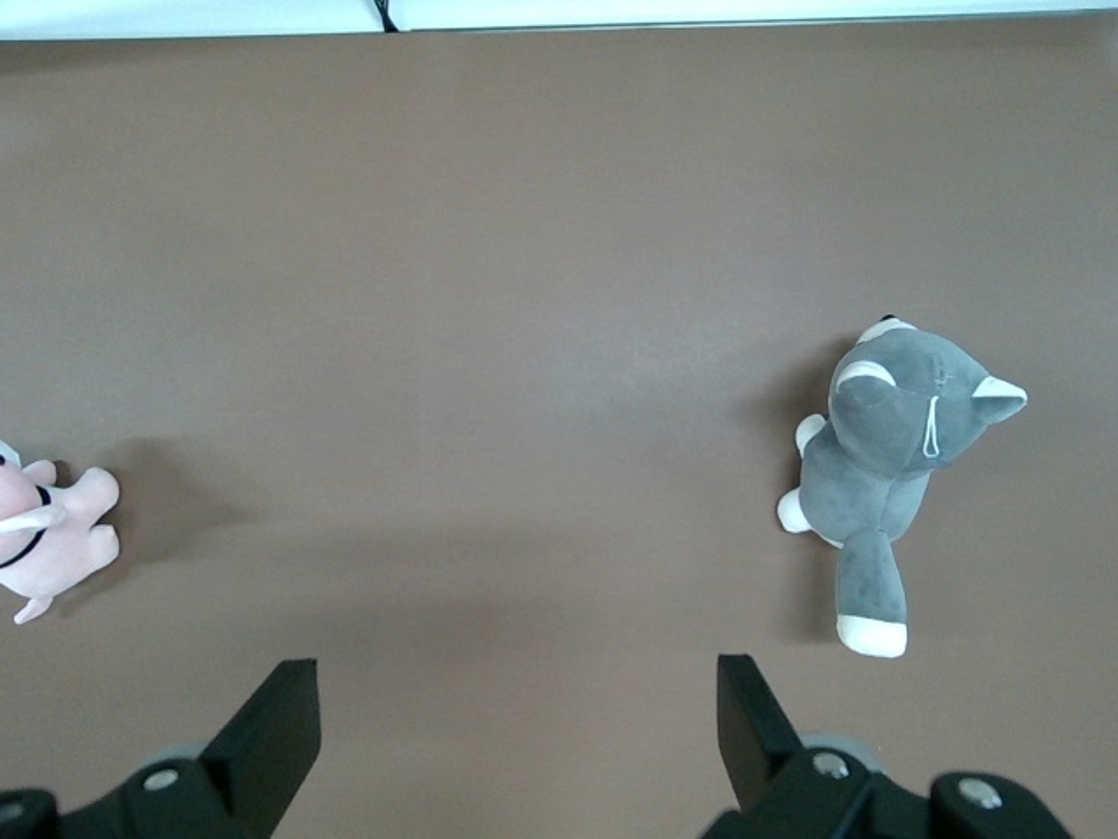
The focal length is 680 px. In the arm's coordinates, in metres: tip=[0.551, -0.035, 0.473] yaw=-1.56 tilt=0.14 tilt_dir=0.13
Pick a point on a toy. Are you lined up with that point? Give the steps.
Toy: at (910, 402)
Where the gripper would land: (557, 496)
Gap right in the image ≈ 0.264 m
Gap up in the image ≈ 0.076 m
Image right, in the arm's axes = (cos(yaw), sin(yaw)) = (cos(-1.56), sin(-1.56)) = (0.011, -1.000)
Image up, in the arm's axes = (-sin(yaw), cos(yaw)) = (1.000, 0.011)
Move = gap right × image right + gap up × image up = 0.264 × (0.011, -1.000) + 0.076 × (1.000, 0.011) = (0.079, -0.263) m
New position = tip + move = (0.551, -0.035) + (0.079, -0.263) = (0.630, -0.298) m
Distance to move = √(0.079² + (-0.263)²) = 0.275 m
Lined up (within 0.02 m)? 0.275 ≥ 0.02, so no
